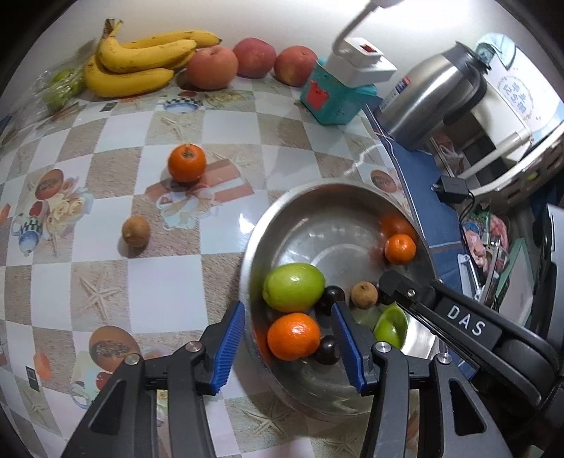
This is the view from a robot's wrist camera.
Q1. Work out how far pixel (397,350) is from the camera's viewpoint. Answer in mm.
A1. 71 mm

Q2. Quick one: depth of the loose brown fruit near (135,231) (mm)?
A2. 134 mm

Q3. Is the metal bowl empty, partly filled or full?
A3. The metal bowl is partly filled.

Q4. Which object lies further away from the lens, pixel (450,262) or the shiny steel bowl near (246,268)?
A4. pixel (450,262)

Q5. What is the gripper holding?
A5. The gripper isn't holding anything.

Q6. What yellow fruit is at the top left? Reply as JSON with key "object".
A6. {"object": "bananas"}

